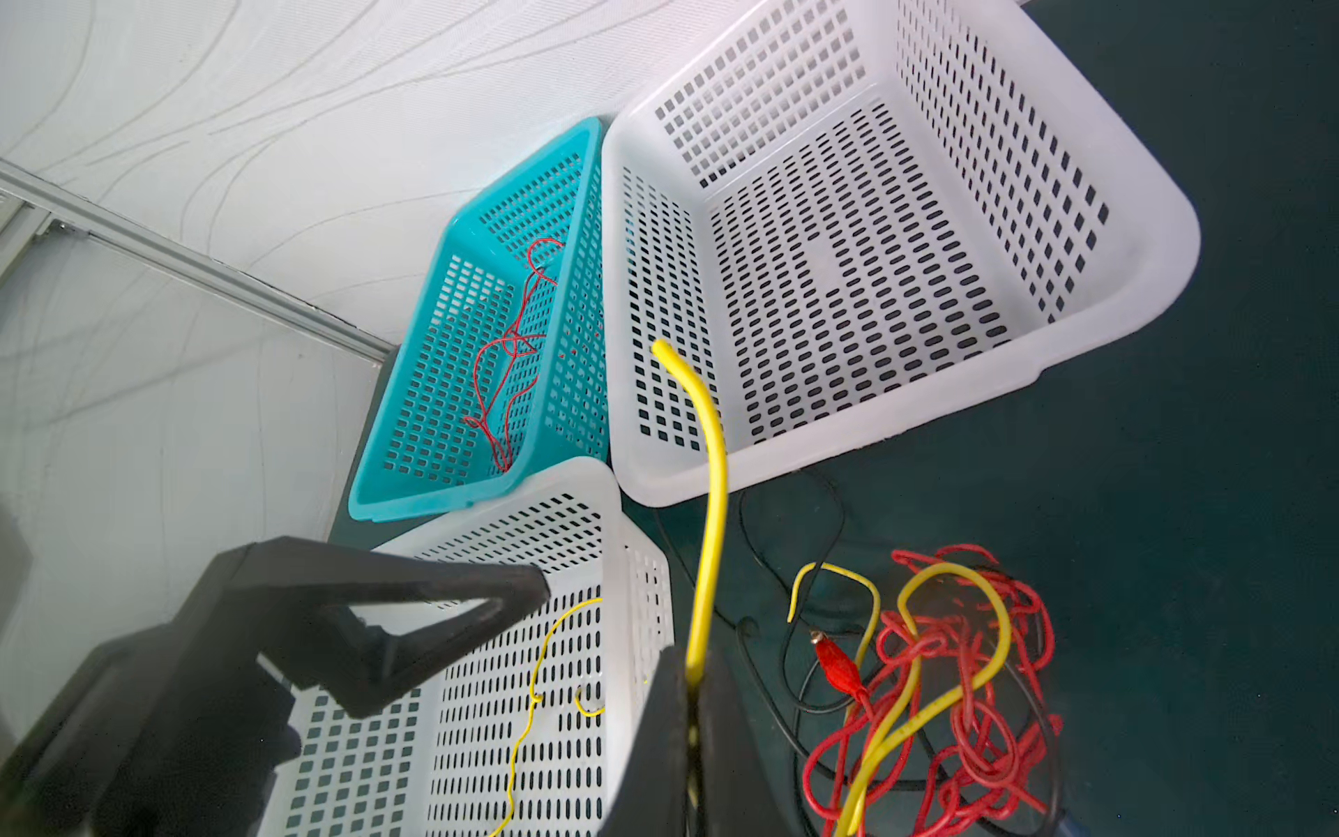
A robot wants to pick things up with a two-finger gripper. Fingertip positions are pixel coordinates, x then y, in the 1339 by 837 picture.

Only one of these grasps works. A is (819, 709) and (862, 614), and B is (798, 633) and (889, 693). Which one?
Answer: A

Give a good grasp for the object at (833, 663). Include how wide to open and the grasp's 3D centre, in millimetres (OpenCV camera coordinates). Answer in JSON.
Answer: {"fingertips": [[829, 693], [868, 637]], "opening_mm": 35, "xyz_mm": [84, 132, 253]}

